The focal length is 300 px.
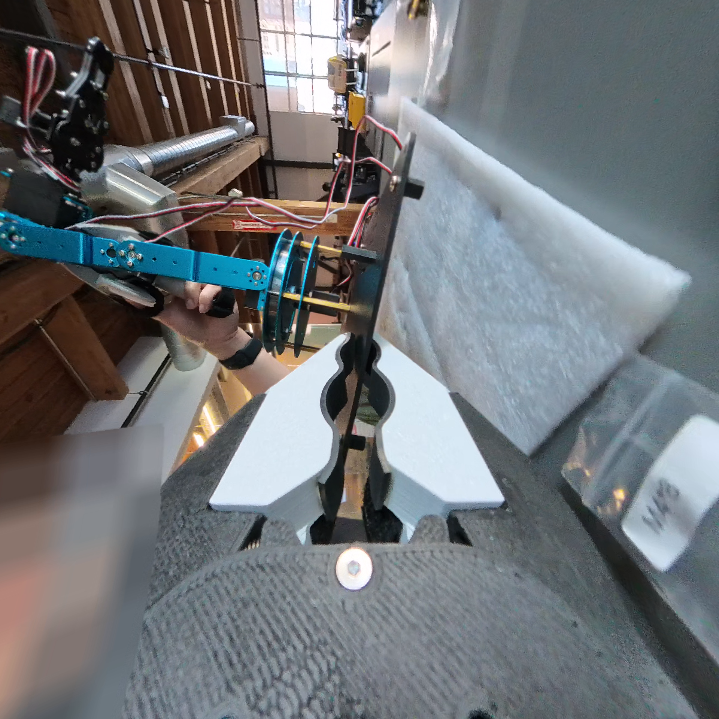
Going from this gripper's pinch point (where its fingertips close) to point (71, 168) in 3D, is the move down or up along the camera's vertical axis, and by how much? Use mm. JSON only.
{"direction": "up", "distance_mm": 156}

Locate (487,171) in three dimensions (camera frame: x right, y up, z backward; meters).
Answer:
(0.054, 0.080, -0.128)

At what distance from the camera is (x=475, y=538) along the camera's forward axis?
5.8 centimetres

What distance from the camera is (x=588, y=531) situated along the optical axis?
0.08m

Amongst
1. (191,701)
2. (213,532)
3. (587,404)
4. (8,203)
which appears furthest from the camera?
(8,203)

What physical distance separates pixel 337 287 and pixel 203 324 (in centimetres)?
20.0

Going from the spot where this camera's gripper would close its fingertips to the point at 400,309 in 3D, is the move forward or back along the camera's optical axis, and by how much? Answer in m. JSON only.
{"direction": "forward", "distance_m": 0.134}

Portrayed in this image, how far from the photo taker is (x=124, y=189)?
2.28 m

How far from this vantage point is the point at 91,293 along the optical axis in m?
2.93

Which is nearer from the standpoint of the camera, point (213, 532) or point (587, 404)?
point (213, 532)

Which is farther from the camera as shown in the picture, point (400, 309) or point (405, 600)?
point (400, 309)

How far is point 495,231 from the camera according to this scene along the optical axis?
12.3 centimetres

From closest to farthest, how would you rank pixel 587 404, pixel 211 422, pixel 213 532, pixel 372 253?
pixel 213 532 < pixel 587 404 < pixel 372 253 < pixel 211 422

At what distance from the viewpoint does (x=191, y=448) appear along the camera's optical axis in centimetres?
349.7

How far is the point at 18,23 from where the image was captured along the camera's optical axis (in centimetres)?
206.2

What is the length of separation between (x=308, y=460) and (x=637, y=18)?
0.13 metres

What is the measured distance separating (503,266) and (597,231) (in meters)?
0.04

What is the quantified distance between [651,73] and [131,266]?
33.4cm

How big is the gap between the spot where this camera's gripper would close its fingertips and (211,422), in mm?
4323

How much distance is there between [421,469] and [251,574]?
40mm

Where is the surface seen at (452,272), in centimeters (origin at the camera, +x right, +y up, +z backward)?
(5.1, 4.7, -16.5)

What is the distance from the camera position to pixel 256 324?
415.4cm

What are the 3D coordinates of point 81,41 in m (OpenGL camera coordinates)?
(-2.598, 2.976, -2.822)

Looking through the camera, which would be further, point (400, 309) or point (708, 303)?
point (400, 309)

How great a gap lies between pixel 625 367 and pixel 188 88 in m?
6.43

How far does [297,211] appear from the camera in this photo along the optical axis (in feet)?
10.56

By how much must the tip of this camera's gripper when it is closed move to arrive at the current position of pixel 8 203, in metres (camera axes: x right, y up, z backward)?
(-0.292, 0.118, -0.099)
